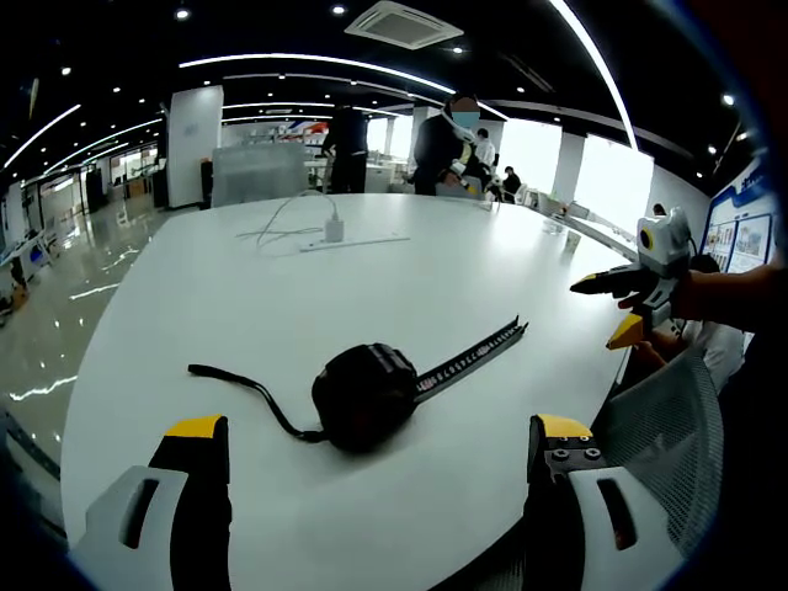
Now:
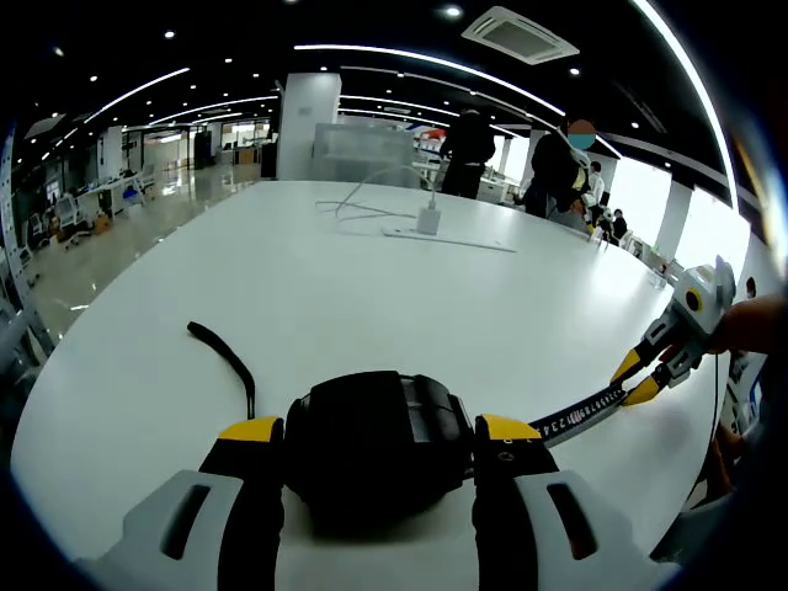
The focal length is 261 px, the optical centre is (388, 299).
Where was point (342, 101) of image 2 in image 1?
[225, 112]
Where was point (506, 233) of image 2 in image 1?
[400, 223]
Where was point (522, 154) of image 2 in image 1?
[407, 132]
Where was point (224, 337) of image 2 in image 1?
[223, 368]
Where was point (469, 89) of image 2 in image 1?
[350, 80]
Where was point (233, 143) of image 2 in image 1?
[122, 176]
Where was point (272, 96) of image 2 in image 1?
[157, 119]
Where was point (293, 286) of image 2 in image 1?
[251, 313]
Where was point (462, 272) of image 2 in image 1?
[372, 268]
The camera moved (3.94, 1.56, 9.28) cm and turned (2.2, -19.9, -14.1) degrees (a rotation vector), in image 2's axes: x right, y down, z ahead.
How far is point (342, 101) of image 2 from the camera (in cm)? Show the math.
Same point in image 1: (225, 112)
Lens distortion: too large to triangulate
Depth ≈ 488.9 cm
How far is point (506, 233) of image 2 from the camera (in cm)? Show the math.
Same point in image 1: (400, 223)
Lens distortion: too large to triangulate
Depth ≈ 65.5 cm
